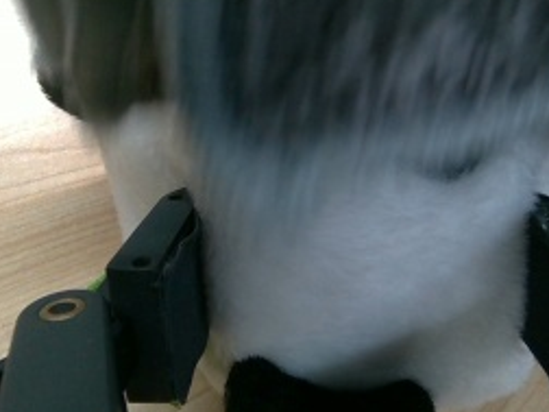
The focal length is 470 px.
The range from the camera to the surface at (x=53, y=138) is 17.7 cm.
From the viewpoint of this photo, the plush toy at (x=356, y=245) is 8.7 cm away.
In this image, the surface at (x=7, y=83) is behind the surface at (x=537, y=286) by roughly 10.6 cm.
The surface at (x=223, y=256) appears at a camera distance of 8.5 cm.
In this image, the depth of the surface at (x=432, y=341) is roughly 8.6 cm.
